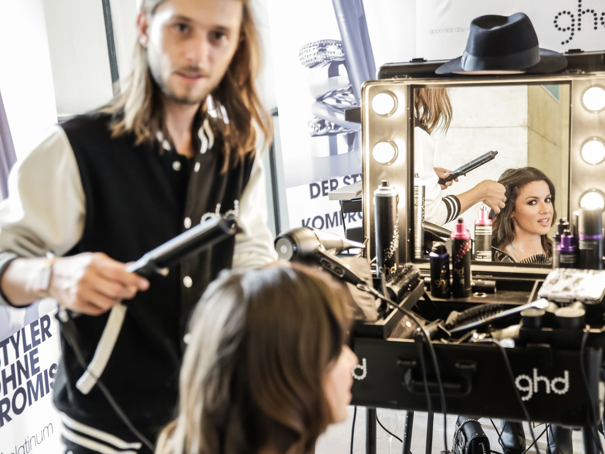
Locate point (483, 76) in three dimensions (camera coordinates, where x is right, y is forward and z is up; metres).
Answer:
(0.40, 1.46, 0.34)

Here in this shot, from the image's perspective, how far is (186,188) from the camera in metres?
1.00

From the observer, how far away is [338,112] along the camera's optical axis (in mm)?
3146

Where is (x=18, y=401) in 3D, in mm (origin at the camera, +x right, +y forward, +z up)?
(-802, 1833, -491)

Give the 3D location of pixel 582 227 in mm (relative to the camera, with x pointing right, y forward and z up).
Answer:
(562, 1323, 0)

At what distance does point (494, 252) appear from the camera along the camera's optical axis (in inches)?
58.6

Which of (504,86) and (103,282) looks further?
(504,86)

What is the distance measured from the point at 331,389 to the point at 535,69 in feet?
3.15

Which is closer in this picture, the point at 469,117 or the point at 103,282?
the point at 103,282

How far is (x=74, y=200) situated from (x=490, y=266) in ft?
3.13

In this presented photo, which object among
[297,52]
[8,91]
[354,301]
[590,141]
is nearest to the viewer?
[354,301]

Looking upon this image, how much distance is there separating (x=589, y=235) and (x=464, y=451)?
77 centimetres

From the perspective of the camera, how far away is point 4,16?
1.81 metres

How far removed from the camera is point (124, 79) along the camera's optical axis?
3.28ft

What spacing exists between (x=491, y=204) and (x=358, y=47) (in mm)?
1832

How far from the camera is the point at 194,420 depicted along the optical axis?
0.74 m

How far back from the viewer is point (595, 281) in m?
1.18

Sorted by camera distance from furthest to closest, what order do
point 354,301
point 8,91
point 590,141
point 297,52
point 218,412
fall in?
point 297,52
point 8,91
point 590,141
point 354,301
point 218,412

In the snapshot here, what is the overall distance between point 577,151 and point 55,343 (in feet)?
5.21

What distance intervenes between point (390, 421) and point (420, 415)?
0.40 feet

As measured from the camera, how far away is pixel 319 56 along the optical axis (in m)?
3.07

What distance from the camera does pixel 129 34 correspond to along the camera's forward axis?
2.66 metres

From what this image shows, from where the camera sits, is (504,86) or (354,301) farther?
(504,86)
